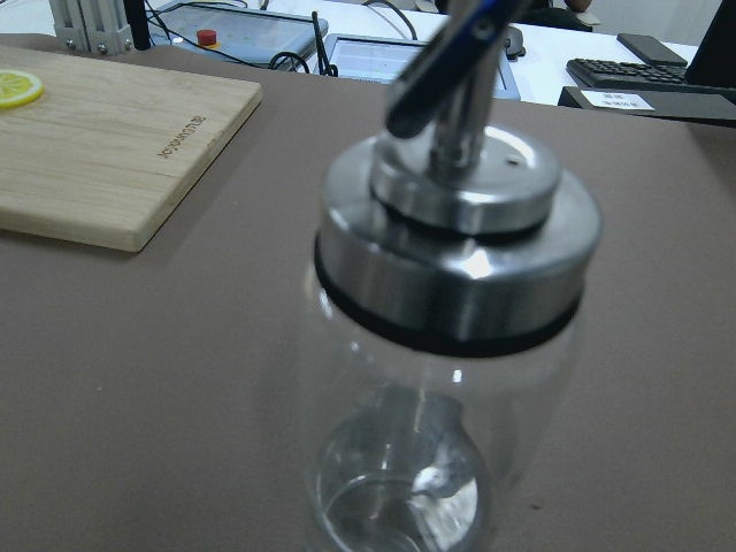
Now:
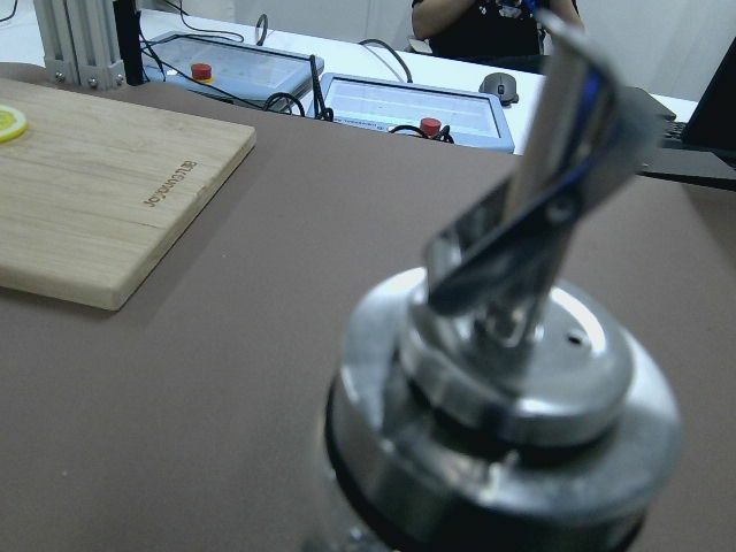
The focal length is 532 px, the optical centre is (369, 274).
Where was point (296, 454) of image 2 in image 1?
[308, 370]
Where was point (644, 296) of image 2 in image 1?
[643, 227]
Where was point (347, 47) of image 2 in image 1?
[352, 9]
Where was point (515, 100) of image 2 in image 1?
[522, 53]
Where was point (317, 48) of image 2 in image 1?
[321, 11]
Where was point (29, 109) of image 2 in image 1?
[44, 75]
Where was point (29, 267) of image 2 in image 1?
[55, 214]
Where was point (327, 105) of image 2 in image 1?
[331, 63]
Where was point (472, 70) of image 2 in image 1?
hidden
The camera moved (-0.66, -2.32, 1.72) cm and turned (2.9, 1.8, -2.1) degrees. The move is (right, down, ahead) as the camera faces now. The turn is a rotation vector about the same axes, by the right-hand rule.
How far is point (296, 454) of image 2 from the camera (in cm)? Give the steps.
Same point in image 1: (308, 370)
Lens distortion: small
Corrected for the turn = (308, 370) rotated by (-2.9, -1.8, 2.1) degrees = (286, 396)
Parallax in y = 396 - 454 = -58 px
Pixels from centre = 396 - 274 = 122 px
Depth = (focal length * move down - pixels from centre * move ahead) / parallax = (532 * (-2.32) - 122 * 1.72) / (-58) = (-1234.24 - 209.84) / (-58) = -1444.08 / (-58) = 24.9 cm
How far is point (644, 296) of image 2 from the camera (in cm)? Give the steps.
Same point in image 1: (643, 227)
Lens distortion: small
Corrected for the turn = (643, 227) rotated by (-2.9, -1.8, 2.1) degrees = (622, 264)
Parallax in y = 264 - 296 = -32 px
Pixels from centre = 264 - 274 = -10 px
Depth = (focal length * move down - pixels from centre * move ahead) / parallax = (532 * (-2.32) - (-10) * 1.72) / (-32) = (-1234.24 - (-17.2)) / (-32) = -1217.04 / (-32) = 38.0 cm
